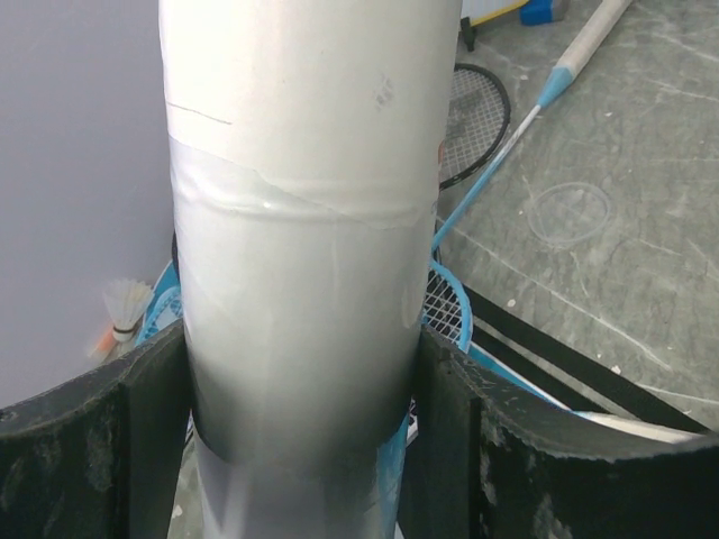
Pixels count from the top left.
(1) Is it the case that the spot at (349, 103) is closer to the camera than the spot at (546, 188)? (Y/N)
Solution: Y
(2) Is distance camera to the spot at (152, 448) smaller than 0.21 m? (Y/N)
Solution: Y
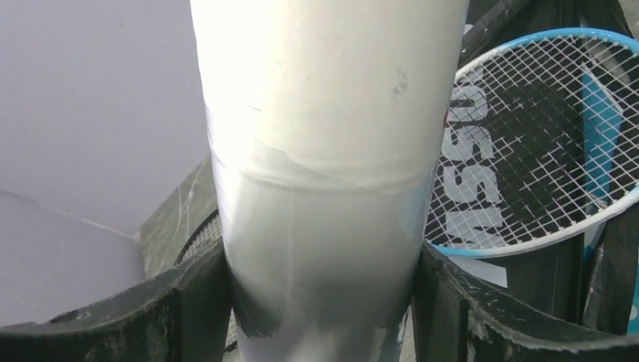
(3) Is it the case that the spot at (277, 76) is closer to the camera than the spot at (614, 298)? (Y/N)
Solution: Y
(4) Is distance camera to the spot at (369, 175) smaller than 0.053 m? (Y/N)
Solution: N
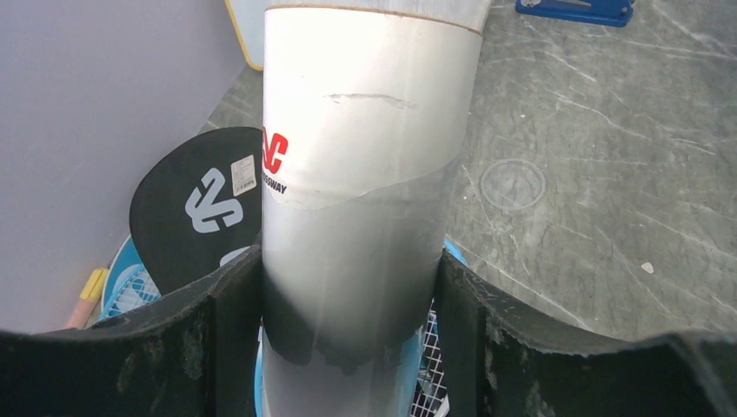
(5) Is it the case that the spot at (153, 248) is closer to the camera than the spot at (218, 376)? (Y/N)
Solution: N
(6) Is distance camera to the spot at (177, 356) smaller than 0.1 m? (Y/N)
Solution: Y
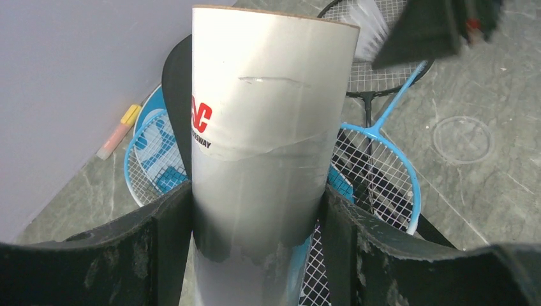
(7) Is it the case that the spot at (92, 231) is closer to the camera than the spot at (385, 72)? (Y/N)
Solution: Y
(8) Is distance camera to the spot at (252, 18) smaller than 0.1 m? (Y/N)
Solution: Y
